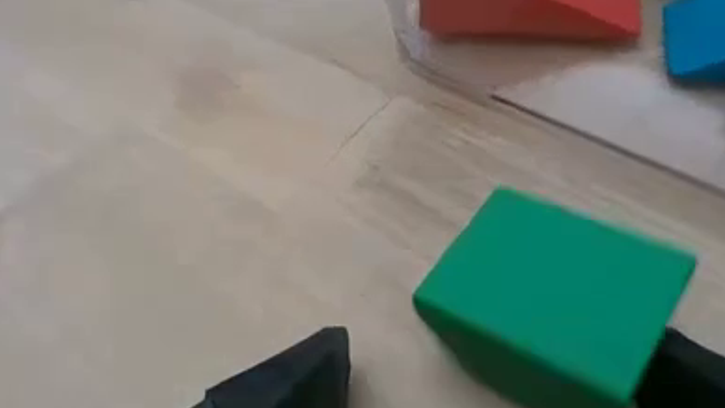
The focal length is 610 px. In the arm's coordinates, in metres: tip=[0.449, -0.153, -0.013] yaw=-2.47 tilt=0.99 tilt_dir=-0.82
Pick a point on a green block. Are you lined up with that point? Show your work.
Green block: pixel (550, 289)
Where the gripper would land if lowered vertically: (505, 349)
Error right in the image ≈ 0.007 m
Error up in the image ≈ -0.001 m
Image right, in the arm's axes = (cos(yaw), sin(yaw)) = (cos(-2.47), sin(-2.47)) = (-0.783, -0.622)
Image up, in the arm's axes = (-sin(yaw), cos(yaw)) = (0.622, -0.783)
Move = error right · image right + error up · image up = 0.007 · (-0.783, -0.622) + (-0.001) · (0.622, -0.783) = (-0.006, -0.004) m
New position = tip + move = (0.449, -0.153) + (-0.006, -0.004) = (0.443, -0.157) m
Length of the move = √((-0.006)² + (-0.004)²) = 0.007 m
Lined up (within 0.02 m)? 0.007 < 0.02, so yes
